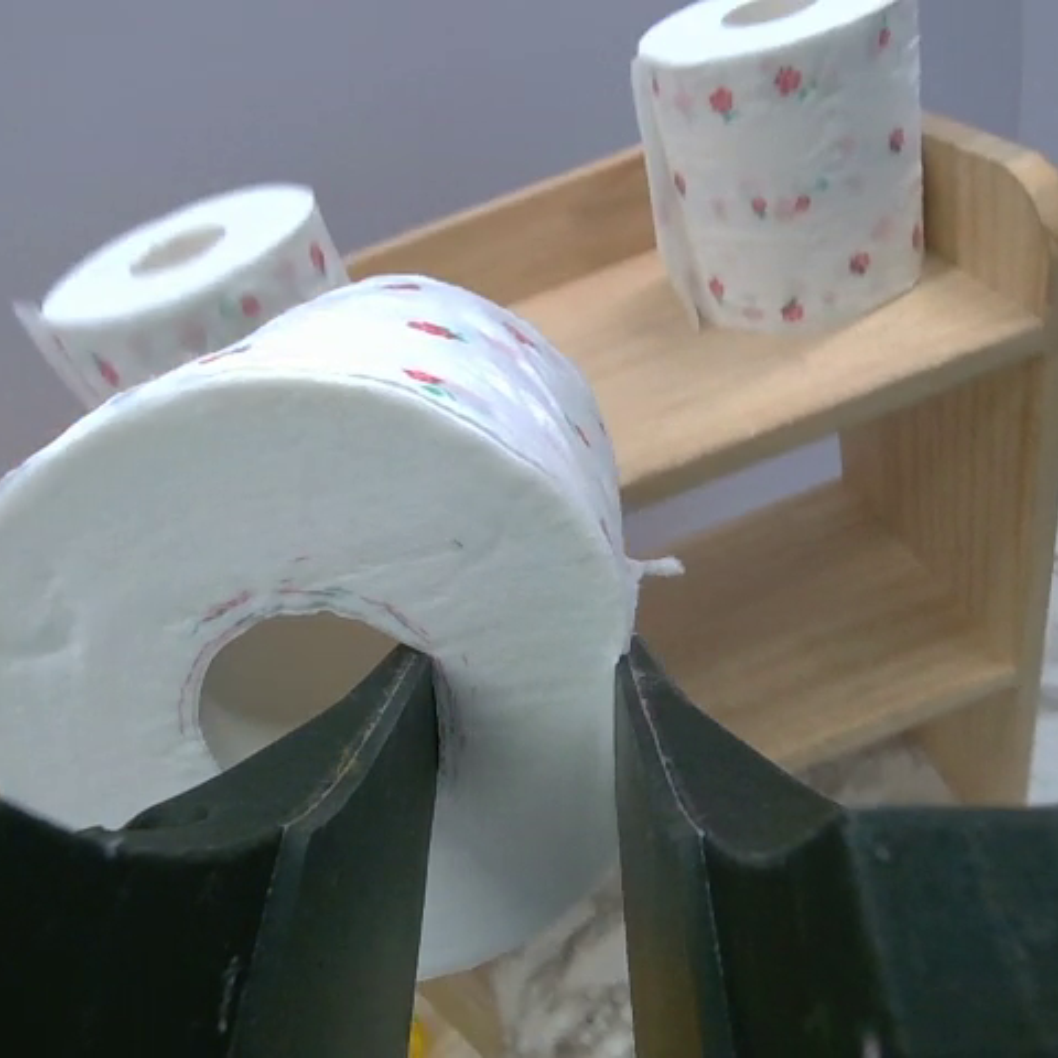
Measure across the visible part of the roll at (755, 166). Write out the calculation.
Actual size ≈ 10.8 cm
Endpoints: (648, 168), (919, 163)
Size in pixels = √((919 - 648)² + (168 - 163)²) = 271 px
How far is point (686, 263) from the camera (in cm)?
37.8
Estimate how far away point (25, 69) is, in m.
0.447
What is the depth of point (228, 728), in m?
0.136
